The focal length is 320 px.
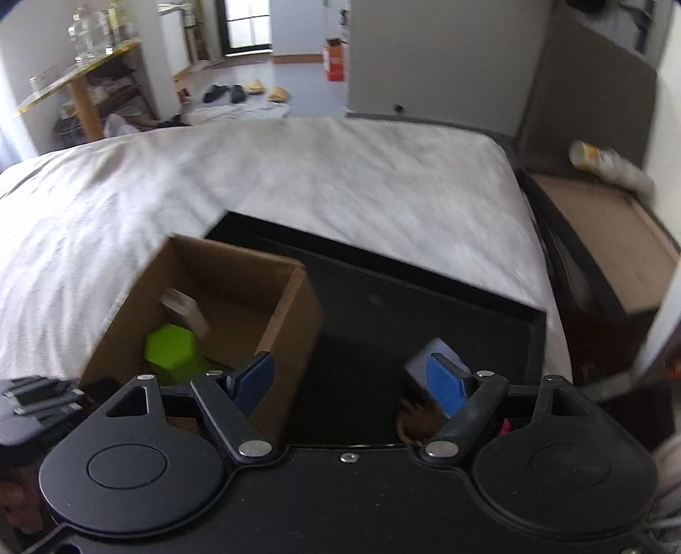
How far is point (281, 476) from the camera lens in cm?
4.9

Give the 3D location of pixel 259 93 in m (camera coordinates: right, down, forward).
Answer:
(-0.604, -1.261, 1.795)

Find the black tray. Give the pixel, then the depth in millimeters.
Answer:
[382,307], 343 millimeters

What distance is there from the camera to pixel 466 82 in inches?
47.38

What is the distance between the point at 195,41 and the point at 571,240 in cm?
352.7

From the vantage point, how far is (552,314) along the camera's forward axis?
0.333 metres

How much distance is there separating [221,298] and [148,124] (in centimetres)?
173.5

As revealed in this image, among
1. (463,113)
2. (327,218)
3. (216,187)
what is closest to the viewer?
(327,218)

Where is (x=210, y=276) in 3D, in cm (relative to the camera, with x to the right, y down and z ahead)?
(-13.7, -0.4, 29.3)

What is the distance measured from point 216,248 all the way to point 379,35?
1386 mm

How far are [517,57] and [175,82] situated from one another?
7.564ft

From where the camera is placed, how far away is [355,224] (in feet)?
1.408

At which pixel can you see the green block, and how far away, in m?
(170, 345), 0.251 m

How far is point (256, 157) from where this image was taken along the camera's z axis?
0.534m

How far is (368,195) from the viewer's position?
46.2 centimetres

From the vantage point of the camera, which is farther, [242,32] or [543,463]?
[242,32]

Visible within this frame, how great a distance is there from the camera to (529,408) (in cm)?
7.9

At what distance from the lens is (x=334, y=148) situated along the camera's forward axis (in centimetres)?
54.1

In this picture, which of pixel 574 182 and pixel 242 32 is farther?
pixel 242 32
